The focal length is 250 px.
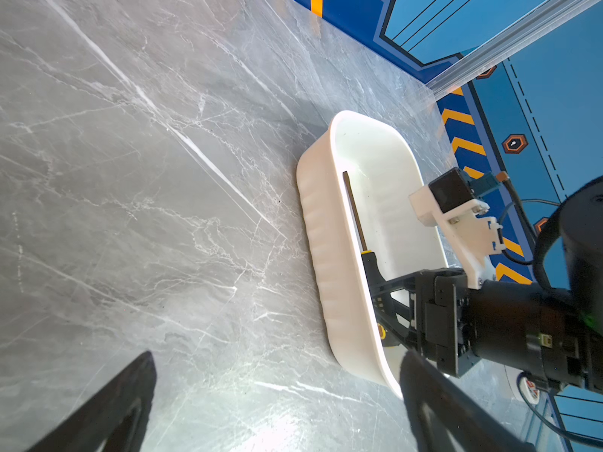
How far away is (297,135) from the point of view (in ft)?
0.962

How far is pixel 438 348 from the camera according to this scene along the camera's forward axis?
20.7 cm

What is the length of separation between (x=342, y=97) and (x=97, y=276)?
0.365m

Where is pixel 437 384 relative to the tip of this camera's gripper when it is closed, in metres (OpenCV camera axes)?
(0.050, -0.004, -0.013)

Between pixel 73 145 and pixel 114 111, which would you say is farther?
pixel 114 111

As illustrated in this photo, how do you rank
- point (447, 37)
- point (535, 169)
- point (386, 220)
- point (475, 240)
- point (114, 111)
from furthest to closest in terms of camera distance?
point (535, 169), point (447, 37), point (386, 220), point (475, 240), point (114, 111)

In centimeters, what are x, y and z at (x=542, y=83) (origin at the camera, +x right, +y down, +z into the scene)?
(54.5, -30.5, 61.9)

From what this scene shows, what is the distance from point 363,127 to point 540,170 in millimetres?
597

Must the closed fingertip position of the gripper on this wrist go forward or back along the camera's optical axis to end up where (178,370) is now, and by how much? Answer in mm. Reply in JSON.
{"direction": "forward", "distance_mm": 64}

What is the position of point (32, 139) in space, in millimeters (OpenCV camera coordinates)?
(-159, -47, 136)

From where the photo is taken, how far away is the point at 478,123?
70.2 centimetres

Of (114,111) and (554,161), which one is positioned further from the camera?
(554,161)

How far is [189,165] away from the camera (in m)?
0.197

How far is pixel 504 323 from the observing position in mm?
192

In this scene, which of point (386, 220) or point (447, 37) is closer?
point (386, 220)

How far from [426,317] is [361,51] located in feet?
1.466

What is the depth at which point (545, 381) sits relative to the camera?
0.594ft

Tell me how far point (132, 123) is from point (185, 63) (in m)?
0.081

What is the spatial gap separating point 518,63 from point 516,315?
721 mm

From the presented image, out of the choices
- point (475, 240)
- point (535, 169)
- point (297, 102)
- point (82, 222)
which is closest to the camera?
point (82, 222)

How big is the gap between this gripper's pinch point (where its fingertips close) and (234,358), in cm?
10.7

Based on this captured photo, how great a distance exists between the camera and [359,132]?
0.943ft

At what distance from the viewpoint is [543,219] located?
2.068 feet

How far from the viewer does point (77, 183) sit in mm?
145

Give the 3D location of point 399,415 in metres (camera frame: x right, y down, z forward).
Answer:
(0.105, 0.192, 0.287)

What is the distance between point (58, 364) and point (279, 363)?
142 millimetres

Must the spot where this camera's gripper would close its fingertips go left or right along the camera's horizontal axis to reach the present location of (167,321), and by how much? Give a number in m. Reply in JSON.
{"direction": "left", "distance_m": 0.080}
